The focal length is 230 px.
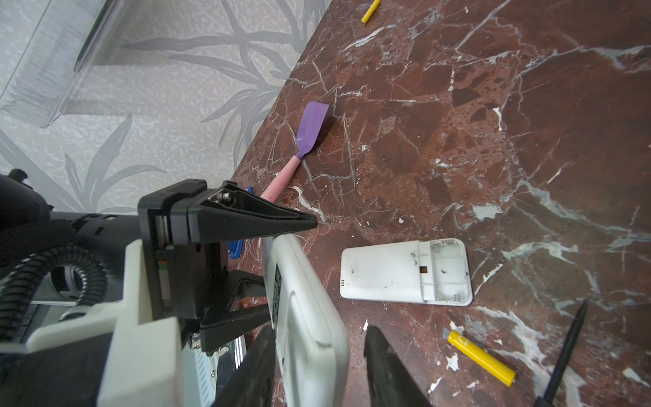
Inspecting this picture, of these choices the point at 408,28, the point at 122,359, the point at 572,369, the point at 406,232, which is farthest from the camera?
the point at 408,28

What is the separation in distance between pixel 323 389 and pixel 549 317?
0.182m

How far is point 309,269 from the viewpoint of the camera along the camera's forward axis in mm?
115

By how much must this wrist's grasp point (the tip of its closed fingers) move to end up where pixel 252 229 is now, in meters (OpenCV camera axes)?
(-0.039, -0.037, 0.047)

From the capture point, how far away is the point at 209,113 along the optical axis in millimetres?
617

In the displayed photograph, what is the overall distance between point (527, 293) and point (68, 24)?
686 mm

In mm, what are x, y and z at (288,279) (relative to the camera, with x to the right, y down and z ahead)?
(-14, 34, 112)

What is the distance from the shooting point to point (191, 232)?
0.130 meters

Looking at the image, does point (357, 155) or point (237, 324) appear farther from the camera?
point (357, 155)

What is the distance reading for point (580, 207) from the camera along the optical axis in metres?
0.169

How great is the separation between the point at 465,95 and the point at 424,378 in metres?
0.272

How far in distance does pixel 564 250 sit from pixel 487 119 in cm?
13.1

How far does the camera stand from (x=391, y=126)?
314 mm

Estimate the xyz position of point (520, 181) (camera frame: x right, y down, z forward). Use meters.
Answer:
(0.176, -0.019, 0.198)

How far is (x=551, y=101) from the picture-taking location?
0.202m

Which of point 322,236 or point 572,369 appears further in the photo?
point 322,236

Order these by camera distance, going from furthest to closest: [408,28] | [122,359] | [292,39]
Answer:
1. [292,39]
2. [408,28]
3. [122,359]

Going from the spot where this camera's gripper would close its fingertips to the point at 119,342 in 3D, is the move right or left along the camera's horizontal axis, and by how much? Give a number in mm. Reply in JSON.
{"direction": "left", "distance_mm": 70}

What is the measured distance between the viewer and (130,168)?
58.2cm

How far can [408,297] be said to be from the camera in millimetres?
213

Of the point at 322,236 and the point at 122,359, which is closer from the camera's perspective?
the point at 122,359

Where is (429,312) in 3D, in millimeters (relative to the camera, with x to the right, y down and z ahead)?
(104, 92, 212)

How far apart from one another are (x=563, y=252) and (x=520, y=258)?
2.4cm

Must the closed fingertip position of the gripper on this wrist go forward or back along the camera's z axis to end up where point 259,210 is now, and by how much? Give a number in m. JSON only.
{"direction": "forward", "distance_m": 0.082}

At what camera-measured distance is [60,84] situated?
395 millimetres

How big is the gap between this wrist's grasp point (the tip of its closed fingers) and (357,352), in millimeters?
183

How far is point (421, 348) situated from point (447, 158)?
17.9 centimetres
